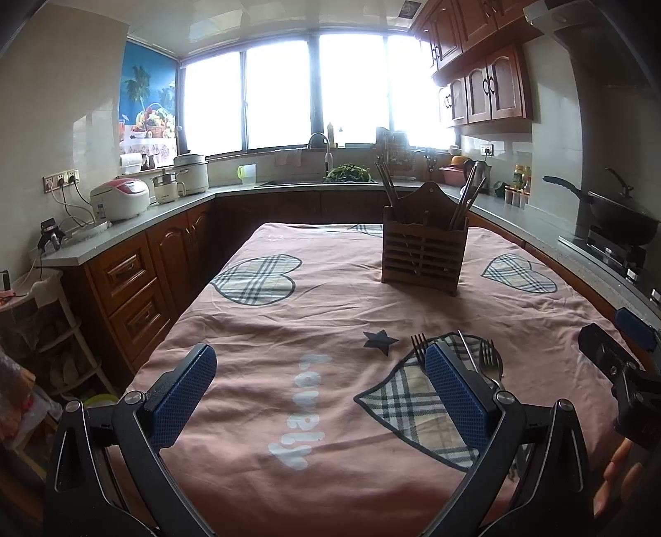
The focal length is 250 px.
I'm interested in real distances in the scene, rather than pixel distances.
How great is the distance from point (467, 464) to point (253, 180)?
204.2 cm

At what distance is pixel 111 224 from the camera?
933mm

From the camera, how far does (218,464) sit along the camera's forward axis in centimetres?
15.7

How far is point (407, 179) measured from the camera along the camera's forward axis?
5.865 ft

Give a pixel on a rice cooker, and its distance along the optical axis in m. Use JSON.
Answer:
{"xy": [120, 198], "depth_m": 0.925}

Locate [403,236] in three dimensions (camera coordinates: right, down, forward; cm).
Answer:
(14.4, -5.9, 41.5)

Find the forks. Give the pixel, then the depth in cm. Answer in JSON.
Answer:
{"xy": [488, 359], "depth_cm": 25.7}

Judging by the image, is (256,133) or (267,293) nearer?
(267,293)

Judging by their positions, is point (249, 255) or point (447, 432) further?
point (249, 255)

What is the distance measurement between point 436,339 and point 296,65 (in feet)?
8.15

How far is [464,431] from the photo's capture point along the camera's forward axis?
0.210 feet

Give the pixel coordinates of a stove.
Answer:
[597,250]

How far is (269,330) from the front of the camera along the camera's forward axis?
334mm

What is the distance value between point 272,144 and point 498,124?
186.5 cm

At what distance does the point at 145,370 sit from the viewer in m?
0.26

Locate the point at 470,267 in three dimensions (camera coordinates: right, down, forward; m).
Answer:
(0.344, -0.008, 0.503)

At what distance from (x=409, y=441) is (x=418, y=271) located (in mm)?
303

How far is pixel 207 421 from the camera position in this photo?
201 mm

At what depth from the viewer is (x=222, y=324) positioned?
34.9 centimetres

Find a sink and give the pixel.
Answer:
[297,182]

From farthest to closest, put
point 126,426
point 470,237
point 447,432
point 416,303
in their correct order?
point 470,237 > point 416,303 > point 447,432 > point 126,426
